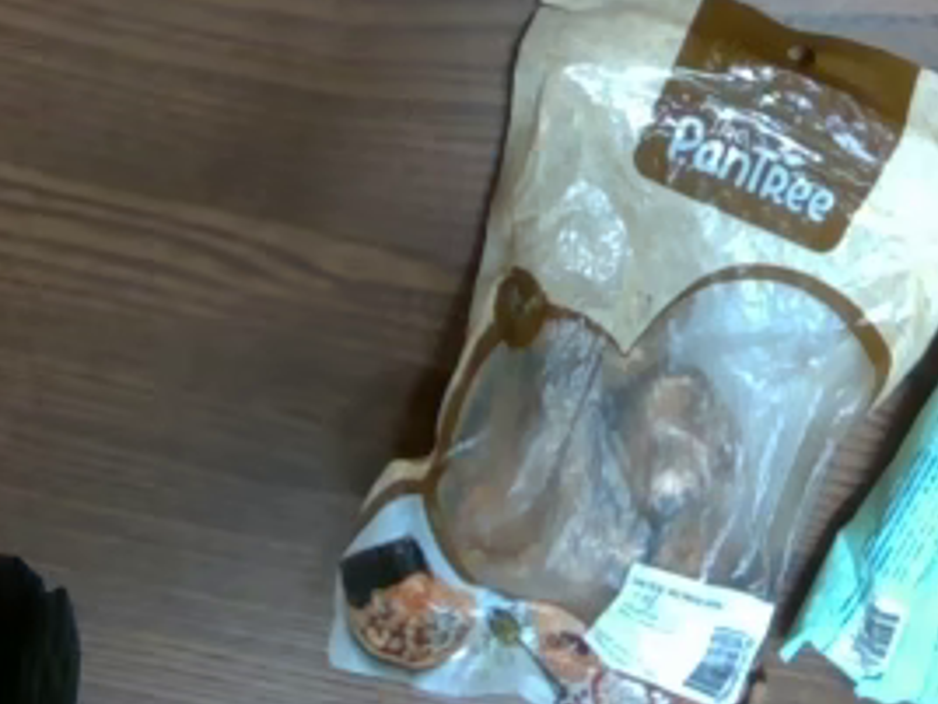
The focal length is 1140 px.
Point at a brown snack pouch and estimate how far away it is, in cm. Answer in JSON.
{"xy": [761, 183], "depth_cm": 33.6}
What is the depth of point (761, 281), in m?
0.339
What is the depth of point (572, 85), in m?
0.325
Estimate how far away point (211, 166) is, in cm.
34.1
